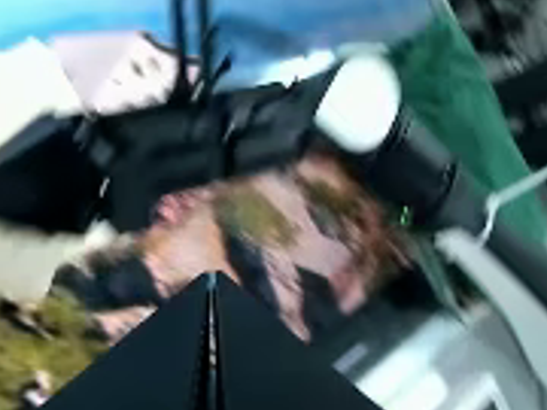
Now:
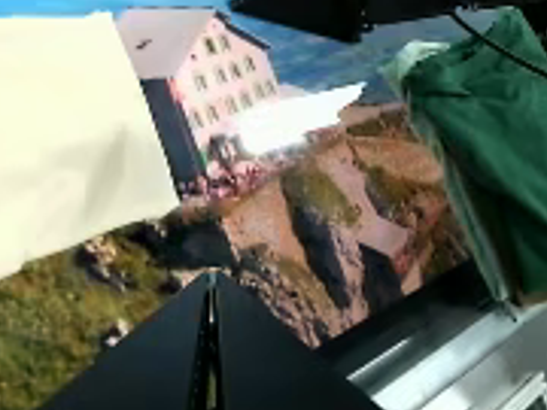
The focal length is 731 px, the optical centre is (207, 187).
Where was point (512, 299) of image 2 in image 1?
[456, 301]
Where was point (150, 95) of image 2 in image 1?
hidden
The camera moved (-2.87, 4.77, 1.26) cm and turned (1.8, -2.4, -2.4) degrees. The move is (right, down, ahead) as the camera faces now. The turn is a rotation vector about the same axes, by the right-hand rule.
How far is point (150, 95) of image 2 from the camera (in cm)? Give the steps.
In image 1: hidden, so can't triangulate
Estimated depth ~ 67.8 cm
